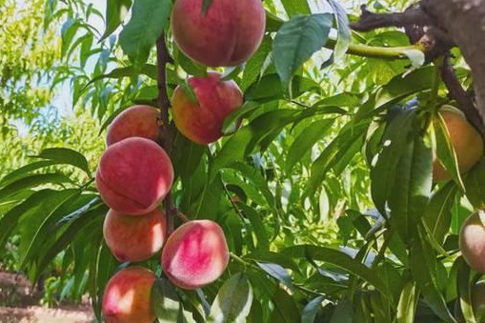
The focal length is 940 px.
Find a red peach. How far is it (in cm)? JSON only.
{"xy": [219, 23], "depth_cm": 72.3}
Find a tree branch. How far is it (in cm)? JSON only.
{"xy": [165, 117], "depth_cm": 89.0}
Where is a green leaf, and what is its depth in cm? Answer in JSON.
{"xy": [337, 262], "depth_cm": 82.2}
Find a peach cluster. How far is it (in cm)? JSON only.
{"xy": [152, 173], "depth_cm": 83.4}
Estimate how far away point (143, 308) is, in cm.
83.9
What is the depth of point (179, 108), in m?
0.850
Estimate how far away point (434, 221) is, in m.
0.809
